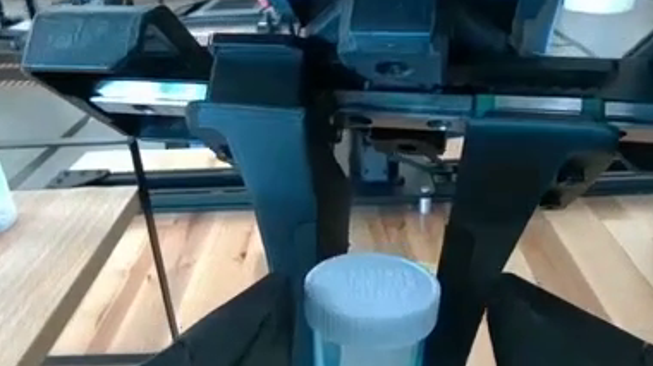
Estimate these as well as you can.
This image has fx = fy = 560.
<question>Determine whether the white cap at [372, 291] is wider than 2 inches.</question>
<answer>no</answer>
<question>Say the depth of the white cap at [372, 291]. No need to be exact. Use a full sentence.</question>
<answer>From the viewpoint of this photo, the white cap at [372, 291] is 4 inches away.</answer>
